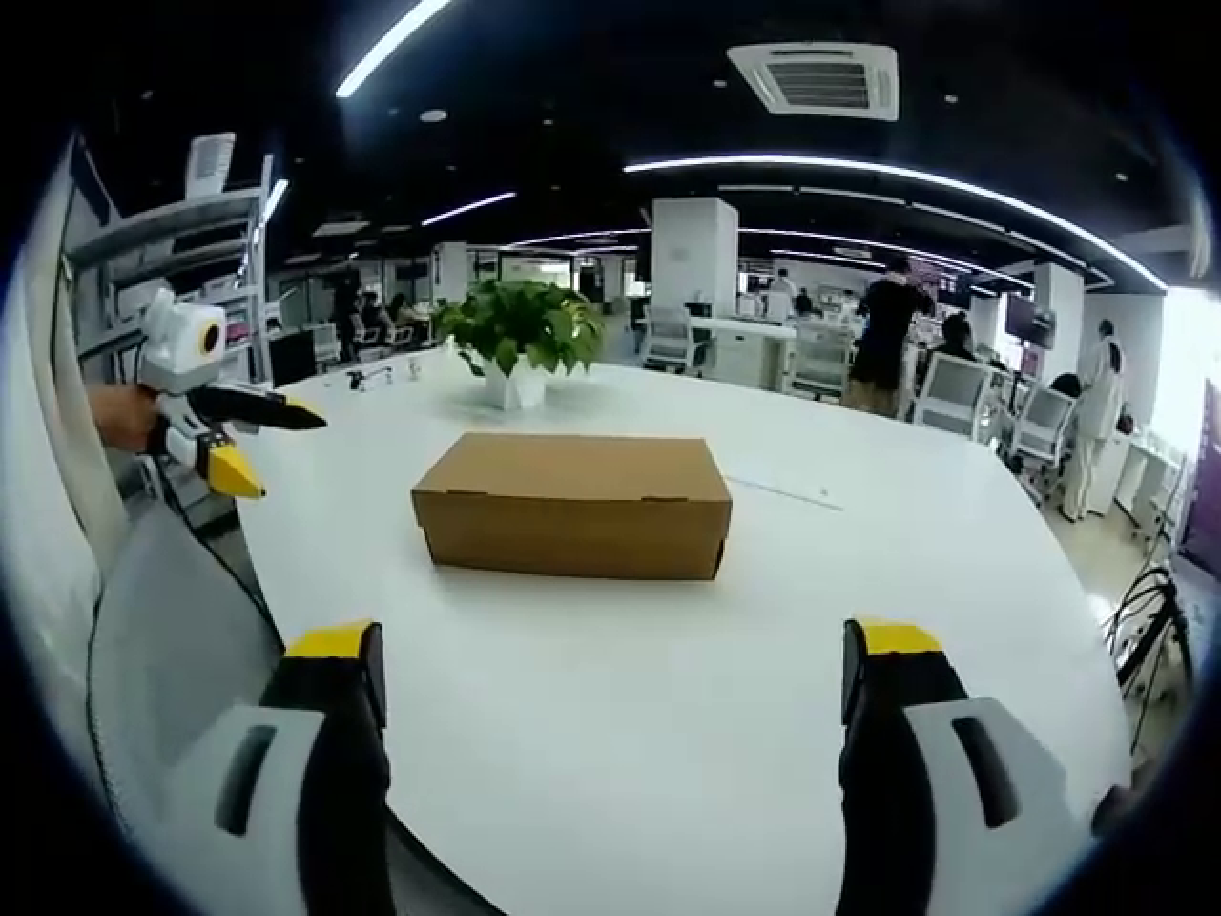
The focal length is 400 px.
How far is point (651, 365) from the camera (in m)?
3.624
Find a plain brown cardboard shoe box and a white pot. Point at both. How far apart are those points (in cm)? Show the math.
Plain brown cardboard shoe box: pixel (600, 506), depth ≈ 34.5 cm
White pot: pixel (516, 392), depth ≈ 87.0 cm
Offset across the image ≈ 27.0 cm
Depth offset = 87.0 - 34.5 = 52.5 cm
Total distance = √(offset across the image² + depth offset²) = √(27.0² + 52.5²) = 59.0 cm
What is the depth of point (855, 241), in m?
4.800
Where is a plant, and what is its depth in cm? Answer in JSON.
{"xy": [506, 323], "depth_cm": 76.8}
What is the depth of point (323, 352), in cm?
414.8
